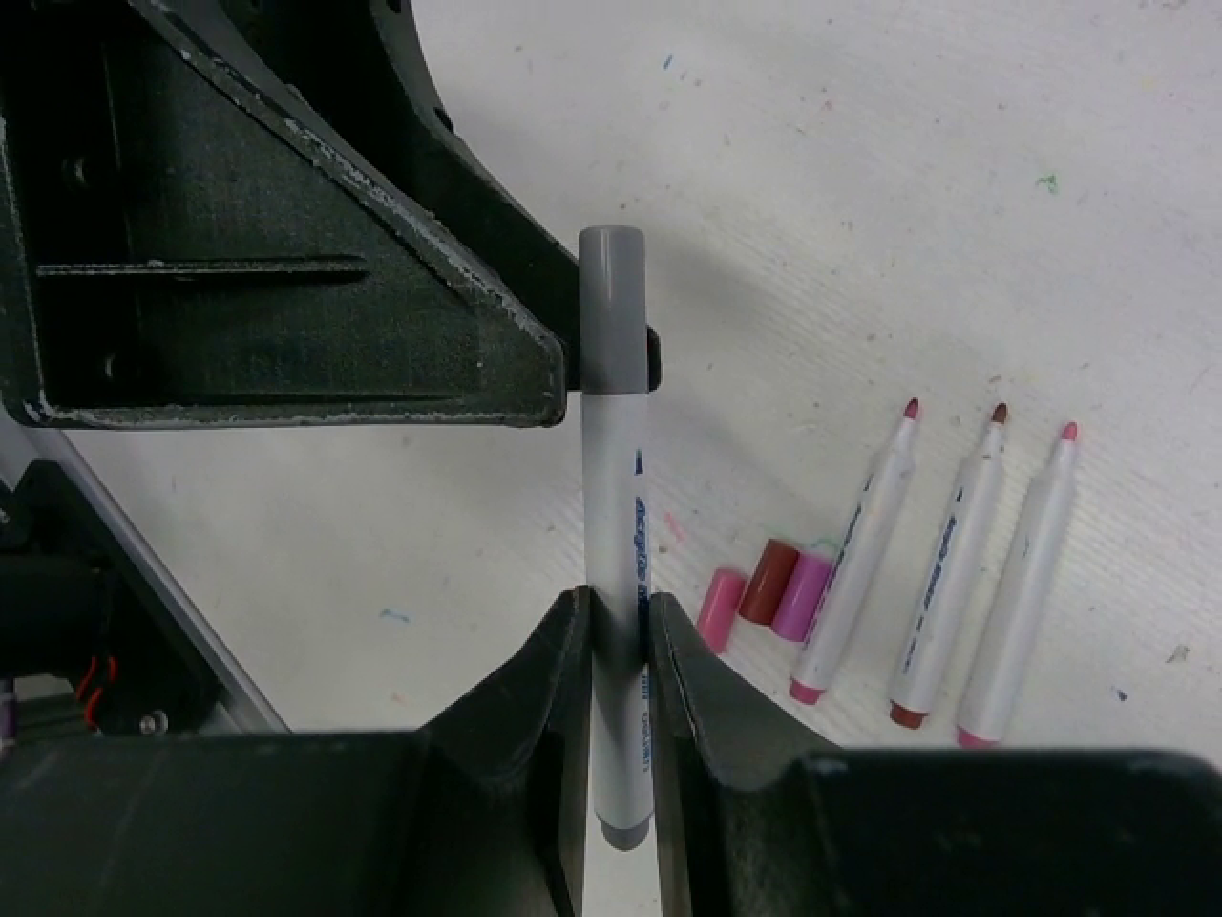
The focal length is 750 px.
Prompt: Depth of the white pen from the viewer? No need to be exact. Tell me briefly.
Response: About 5 inches from the camera.

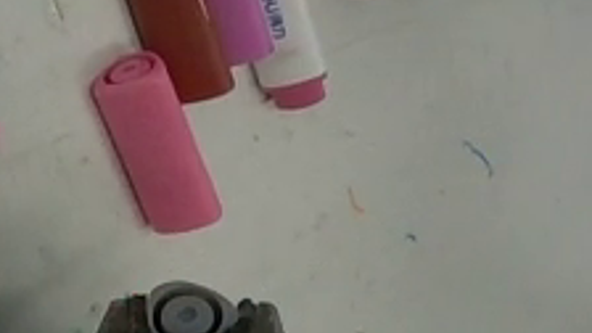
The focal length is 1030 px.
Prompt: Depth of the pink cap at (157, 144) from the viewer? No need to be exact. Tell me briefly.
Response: About 7 inches from the camera.

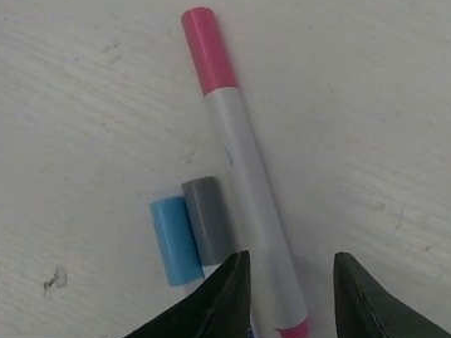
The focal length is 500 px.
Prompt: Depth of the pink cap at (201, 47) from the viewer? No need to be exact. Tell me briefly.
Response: About 7 inches from the camera.

